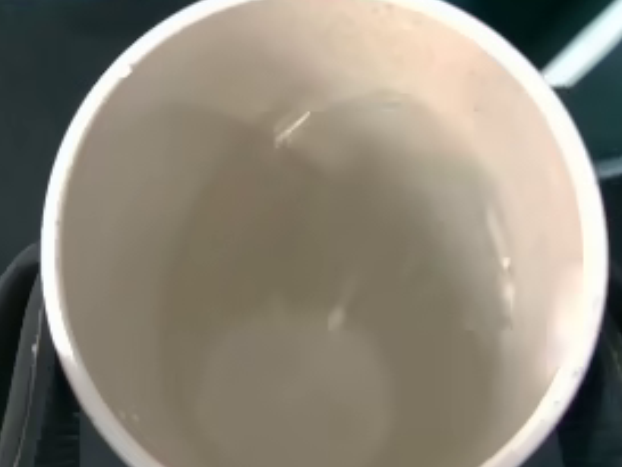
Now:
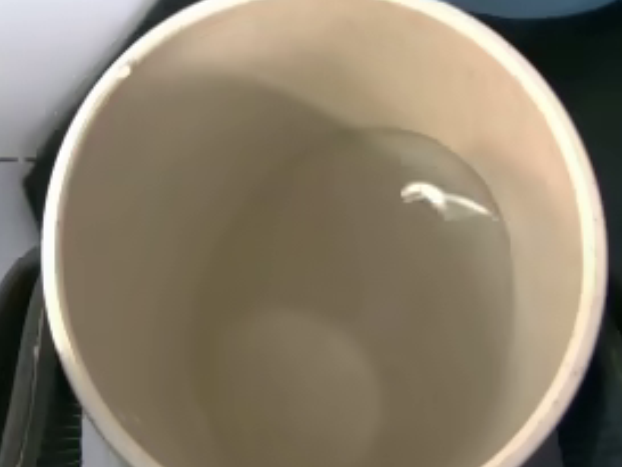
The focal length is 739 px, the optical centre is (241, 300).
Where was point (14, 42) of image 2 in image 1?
out of view
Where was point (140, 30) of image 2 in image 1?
out of view
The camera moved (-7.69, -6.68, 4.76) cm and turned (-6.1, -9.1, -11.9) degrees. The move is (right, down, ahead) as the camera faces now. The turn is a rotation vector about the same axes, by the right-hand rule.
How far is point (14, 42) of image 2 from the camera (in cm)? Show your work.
Same point in image 1: out of view, so can't triangulate
Estimated depth ≈ 39.2 cm
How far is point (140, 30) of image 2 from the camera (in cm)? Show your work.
Same point in image 1: out of view, so can't triangulate
Estimated depth ≈ 40.7 cm
